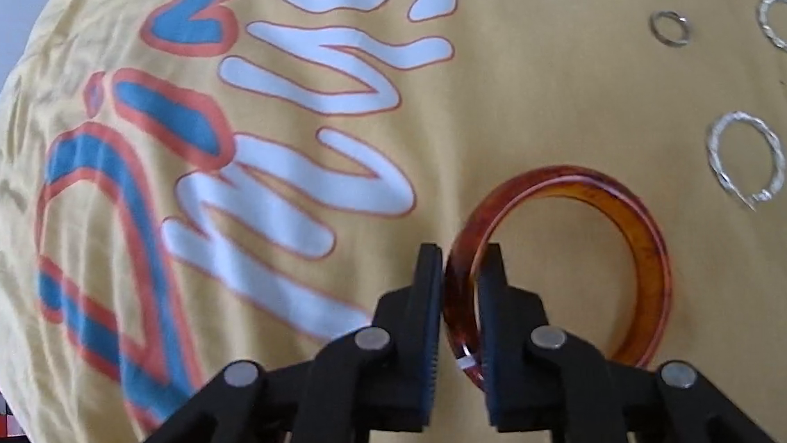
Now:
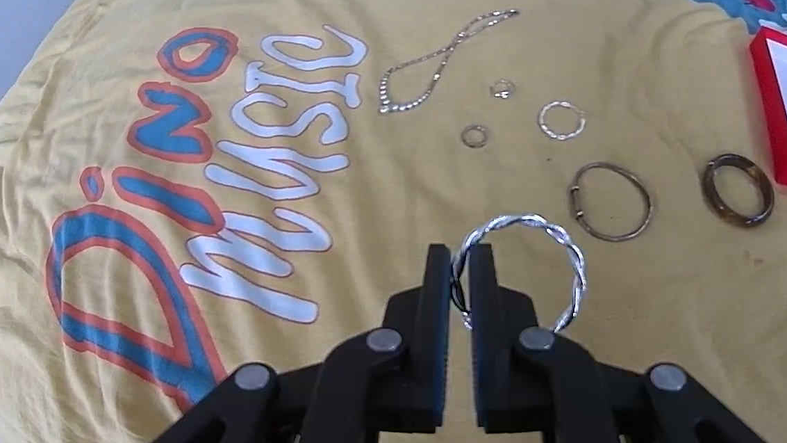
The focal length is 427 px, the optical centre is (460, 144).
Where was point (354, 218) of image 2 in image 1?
[458, 155]
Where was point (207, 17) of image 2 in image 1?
out of view
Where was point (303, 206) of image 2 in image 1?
[368, 128]
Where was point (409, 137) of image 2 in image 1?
[563, 18]
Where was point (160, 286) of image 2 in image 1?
[139, 248]
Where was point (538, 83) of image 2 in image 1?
out of view
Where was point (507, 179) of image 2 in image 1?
[727, 108]
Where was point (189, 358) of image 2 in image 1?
[164, 370]
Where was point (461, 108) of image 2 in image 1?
out of view
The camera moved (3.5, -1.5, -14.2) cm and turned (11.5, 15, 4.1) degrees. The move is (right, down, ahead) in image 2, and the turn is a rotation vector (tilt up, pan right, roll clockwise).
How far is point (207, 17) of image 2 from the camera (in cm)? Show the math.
Match in image 1: out of view, so can't triangulate
Depth: about 42.9 cm
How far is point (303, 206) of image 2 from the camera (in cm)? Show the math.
Match in image 1: (368, 128)
Lens distortion: too large to triangulate
Depth: about 29.5 cm
